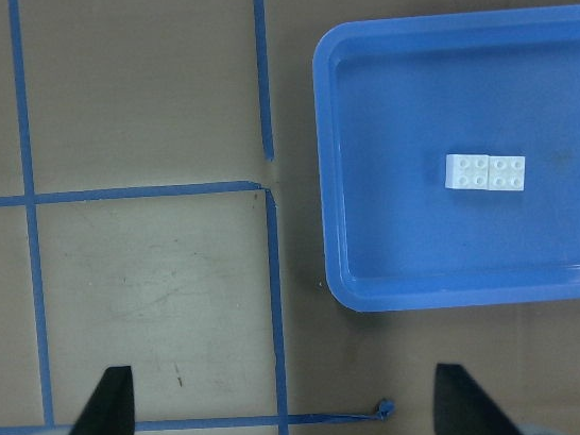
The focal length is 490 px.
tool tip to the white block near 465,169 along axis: 0.308 m.
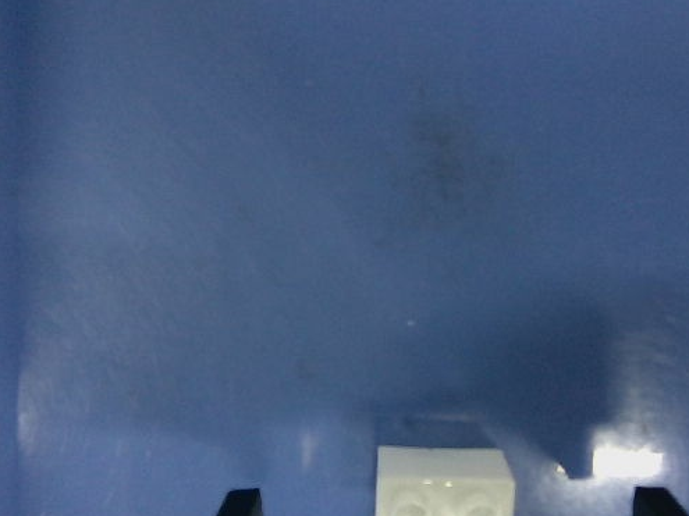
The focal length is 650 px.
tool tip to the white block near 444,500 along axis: 0.005 m.
